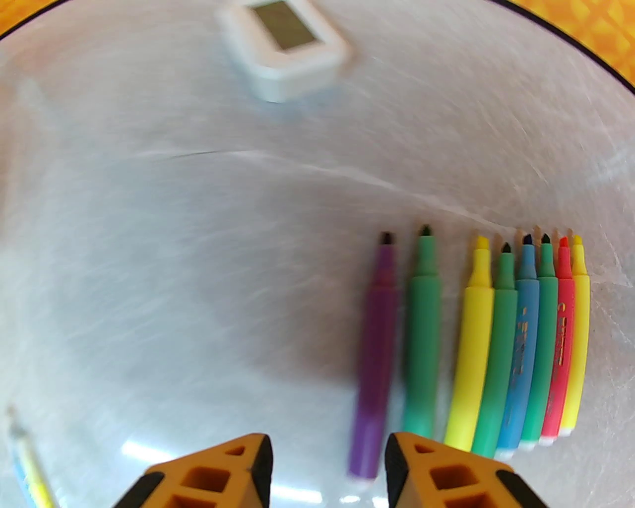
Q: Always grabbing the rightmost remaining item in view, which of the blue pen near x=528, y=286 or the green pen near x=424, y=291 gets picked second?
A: the green pen
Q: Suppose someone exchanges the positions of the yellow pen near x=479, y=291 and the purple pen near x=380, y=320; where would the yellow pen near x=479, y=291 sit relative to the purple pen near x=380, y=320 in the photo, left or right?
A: left
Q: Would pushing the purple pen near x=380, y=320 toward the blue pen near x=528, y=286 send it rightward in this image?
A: yes
